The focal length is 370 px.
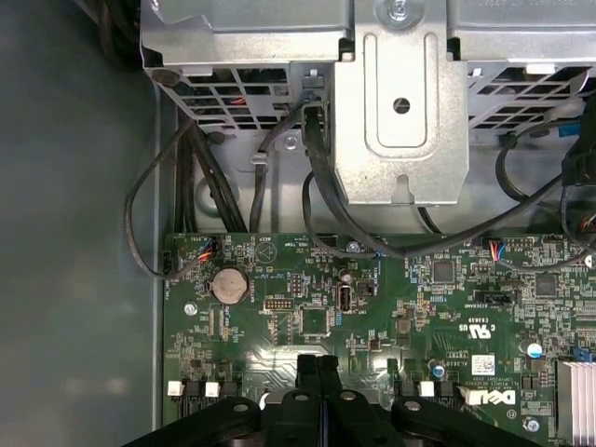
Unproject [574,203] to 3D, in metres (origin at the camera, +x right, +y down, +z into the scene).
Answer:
(0.169, -0.015, 0.222)

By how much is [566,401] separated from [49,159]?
10.67 inches

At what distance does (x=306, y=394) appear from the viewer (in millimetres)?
115

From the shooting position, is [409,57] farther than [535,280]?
No

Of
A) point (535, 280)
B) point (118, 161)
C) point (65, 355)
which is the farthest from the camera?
point (535, 280)

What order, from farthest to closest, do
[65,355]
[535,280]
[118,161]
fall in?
[535,280], [118,161], [65,355]

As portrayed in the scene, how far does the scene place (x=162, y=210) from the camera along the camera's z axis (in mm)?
216

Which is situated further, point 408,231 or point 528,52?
point 408,231

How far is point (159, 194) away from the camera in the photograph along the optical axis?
214mm

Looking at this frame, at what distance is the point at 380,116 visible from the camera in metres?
0.133

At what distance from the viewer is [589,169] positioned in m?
0.153

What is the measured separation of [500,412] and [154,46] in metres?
0.253

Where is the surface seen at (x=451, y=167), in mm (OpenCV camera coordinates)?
(56, -22, 132)

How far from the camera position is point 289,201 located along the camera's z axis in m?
0.230

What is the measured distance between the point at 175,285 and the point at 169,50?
0.130 m

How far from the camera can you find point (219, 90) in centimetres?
16.6

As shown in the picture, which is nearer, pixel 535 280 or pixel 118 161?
pixel 118 161

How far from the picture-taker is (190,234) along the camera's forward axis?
0.217 metres

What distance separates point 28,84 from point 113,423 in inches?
5.63

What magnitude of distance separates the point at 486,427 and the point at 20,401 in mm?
131

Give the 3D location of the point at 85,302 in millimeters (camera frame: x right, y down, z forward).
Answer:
(-82, 29, 144)

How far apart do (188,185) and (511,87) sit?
180 millimetres

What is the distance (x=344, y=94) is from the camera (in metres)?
0.134
